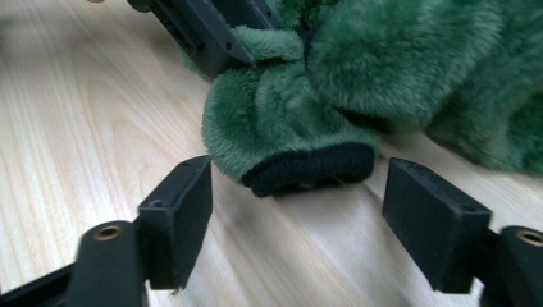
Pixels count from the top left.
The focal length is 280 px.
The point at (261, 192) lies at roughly 4.1 in from the camera.
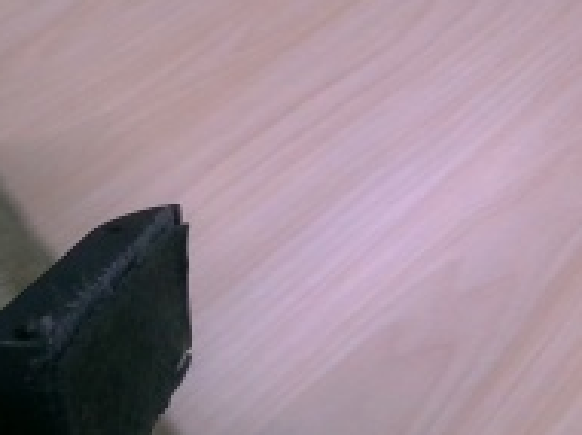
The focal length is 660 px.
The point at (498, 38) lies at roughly 13.4 in from the camera.
